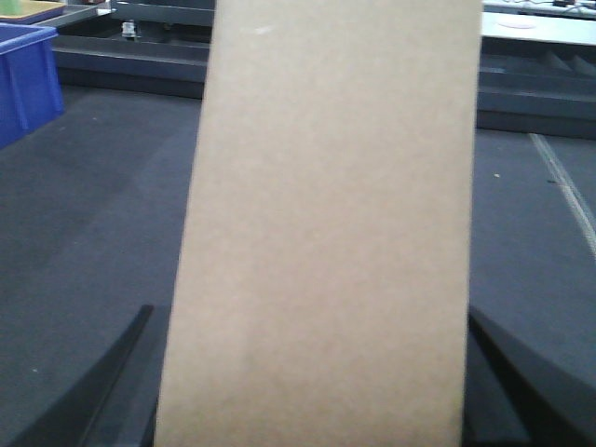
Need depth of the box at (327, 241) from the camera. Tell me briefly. The box at (327, 241) sits 3.2 inches from the camera.
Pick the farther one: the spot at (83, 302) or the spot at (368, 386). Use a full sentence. From the camera's viewpoint, the farther of the spot at (83, 302) and the spot at (368, 386) is the spot at (83, 302).
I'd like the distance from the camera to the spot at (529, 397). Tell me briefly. The spot at (529, 397) is at a depth of 2.9 inches.
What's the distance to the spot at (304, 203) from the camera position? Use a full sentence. The estimated depth of the spot at (304, 203) from the camera is 3.2 inches.
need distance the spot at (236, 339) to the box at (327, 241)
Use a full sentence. The spot at (236, 339) and the box at (327, 241) are 0.9 inches apart.
